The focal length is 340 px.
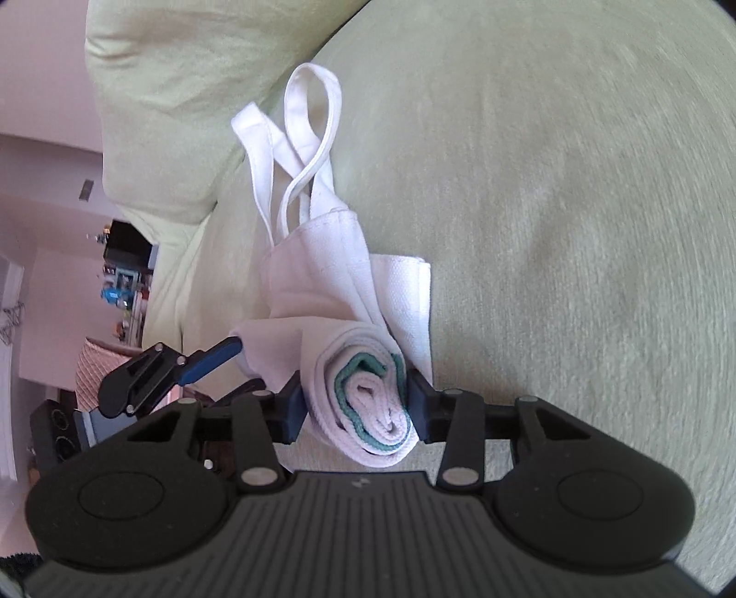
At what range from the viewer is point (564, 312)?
0.11m

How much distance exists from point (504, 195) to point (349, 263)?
0.09 meters

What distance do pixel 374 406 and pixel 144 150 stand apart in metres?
0.89

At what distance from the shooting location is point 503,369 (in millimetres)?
132

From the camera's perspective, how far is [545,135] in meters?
0.13

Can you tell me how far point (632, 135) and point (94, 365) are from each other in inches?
77.33

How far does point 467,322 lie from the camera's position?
0.498ft

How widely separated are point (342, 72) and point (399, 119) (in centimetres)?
17.3

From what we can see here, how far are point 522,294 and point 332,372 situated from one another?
83 millimetres

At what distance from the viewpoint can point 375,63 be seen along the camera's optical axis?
270 millimetres

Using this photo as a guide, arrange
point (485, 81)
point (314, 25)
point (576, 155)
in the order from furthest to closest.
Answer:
point (314, 25) → point (485, 81) → point (576, 155)

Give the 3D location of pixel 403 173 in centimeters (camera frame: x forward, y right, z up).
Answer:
(21.3, 2.8, 8.0)

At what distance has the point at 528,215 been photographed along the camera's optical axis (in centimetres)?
13.2

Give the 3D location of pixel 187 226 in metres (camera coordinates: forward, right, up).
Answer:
(1.152, -0.638, 0.264)

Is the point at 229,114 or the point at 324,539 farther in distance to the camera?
the point at 229,114

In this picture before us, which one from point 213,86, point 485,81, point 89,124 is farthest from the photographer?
point 89,124

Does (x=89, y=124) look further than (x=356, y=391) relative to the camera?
Yes

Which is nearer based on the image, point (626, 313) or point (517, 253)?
point (626, 313)

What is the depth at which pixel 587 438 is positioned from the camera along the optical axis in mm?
62

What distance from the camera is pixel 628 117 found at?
9.1 centimetres

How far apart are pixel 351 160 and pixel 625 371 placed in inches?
9.93

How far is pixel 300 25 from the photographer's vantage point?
371 mm

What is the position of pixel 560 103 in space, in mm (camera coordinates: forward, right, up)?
(119, 91, 88)
